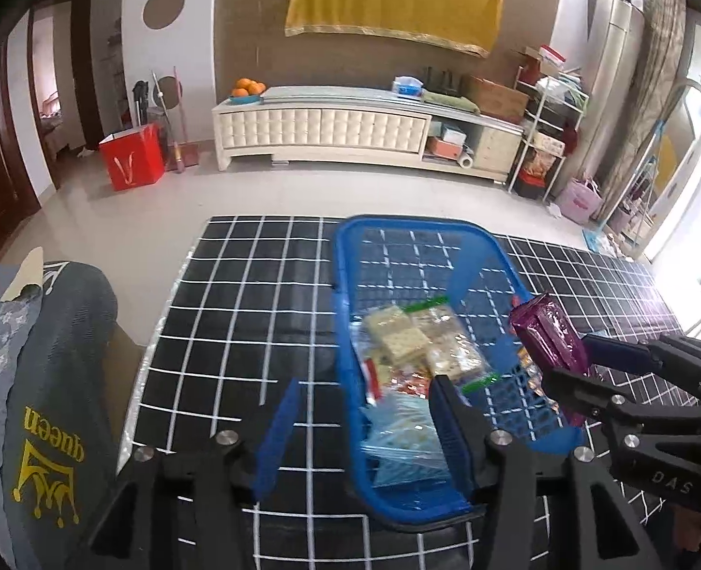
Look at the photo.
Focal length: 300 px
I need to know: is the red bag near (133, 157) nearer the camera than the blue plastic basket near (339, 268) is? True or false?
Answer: false
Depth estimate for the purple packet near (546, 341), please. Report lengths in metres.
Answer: 0.136 metres
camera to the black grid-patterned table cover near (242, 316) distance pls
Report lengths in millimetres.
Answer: 343 millimetres
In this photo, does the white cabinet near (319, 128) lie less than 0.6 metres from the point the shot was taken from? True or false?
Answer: false
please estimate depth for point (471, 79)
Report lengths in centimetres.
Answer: 128.3 centimetres
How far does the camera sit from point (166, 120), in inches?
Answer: 52.3 inches
